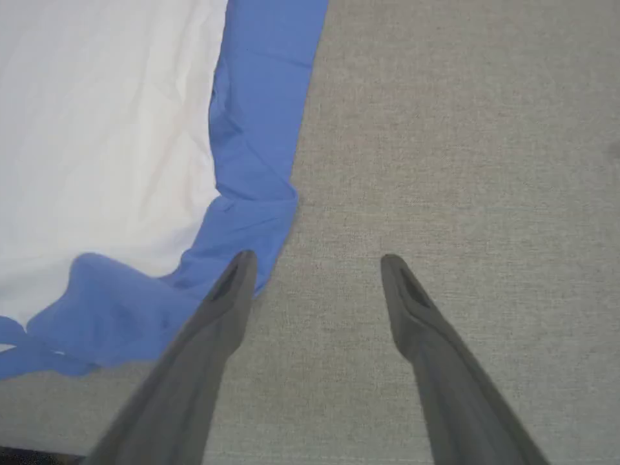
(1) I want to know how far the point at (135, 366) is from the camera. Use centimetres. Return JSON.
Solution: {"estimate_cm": 18.9}
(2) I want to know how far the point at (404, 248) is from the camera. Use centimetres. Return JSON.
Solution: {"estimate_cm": 20.6}
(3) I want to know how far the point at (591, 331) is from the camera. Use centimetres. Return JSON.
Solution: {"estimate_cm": 19.7}
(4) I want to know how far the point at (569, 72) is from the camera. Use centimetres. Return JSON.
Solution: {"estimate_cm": 24.1}
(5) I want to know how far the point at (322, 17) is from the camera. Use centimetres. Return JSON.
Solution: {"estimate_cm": 25.0}
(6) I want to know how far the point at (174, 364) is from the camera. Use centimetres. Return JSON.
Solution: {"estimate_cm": 6.1}
